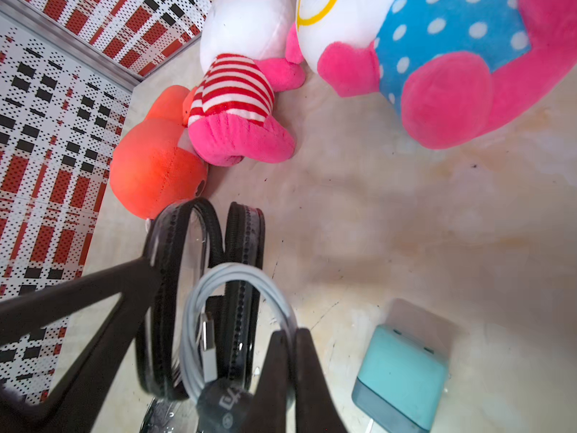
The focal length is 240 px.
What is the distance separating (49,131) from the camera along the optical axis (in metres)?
0.52

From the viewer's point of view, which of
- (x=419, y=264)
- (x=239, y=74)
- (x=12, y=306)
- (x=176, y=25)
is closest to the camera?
(x=12, y=306)

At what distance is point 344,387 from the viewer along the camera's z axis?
178mm

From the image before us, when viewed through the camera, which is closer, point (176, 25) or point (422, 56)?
point (422, 56)

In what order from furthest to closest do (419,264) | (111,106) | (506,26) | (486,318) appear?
(111,106), (419,264), (486,318), (506,26)

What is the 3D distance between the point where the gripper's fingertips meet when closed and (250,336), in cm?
4.1

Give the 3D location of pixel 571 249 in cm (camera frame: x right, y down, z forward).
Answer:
(15.2, 1.7, 13.0)

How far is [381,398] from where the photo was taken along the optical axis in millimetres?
141

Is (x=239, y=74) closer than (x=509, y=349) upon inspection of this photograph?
No

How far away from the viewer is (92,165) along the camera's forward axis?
576 millimetres

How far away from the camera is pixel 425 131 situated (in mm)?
128

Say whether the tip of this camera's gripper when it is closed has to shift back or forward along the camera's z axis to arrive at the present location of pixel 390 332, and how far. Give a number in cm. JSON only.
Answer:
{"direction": "forward", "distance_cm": 5.2}

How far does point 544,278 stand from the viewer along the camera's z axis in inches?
5.24

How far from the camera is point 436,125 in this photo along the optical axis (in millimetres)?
120

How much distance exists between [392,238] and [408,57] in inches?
4.33

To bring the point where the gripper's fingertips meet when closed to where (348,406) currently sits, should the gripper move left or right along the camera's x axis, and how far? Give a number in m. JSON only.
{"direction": "right", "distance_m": 0.042}

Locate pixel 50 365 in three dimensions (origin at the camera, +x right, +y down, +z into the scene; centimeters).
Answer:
(-49.6, 28.9, 50.9)

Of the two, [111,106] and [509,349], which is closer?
[509,349]

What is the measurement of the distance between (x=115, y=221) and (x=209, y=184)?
0.908 ft

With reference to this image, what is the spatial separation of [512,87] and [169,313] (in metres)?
0.21

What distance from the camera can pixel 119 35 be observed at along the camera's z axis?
1.730ft

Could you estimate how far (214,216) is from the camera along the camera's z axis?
15.2 centimetres

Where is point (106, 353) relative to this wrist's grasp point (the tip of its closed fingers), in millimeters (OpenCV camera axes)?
(-76, 3, 5)

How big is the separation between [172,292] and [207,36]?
256 mm

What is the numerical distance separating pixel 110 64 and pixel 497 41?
763mm

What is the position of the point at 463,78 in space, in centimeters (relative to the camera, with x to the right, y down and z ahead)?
(7.7, -5.7, 10.6)

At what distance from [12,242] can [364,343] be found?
0.66m
